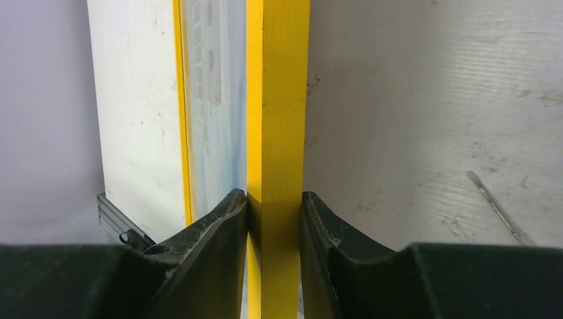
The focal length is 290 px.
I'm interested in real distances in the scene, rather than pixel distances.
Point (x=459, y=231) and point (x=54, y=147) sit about 80.3 centimetres from each other.
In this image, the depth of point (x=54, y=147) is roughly 66.5 centimetres.
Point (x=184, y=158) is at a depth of 42.6 centimetres.
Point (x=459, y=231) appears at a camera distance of 21.6 centimetres.
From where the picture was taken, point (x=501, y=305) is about 2.9 centimetres away.
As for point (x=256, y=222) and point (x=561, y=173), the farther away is point (x=561, y=173).
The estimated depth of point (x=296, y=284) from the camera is 12.8 centimetres.
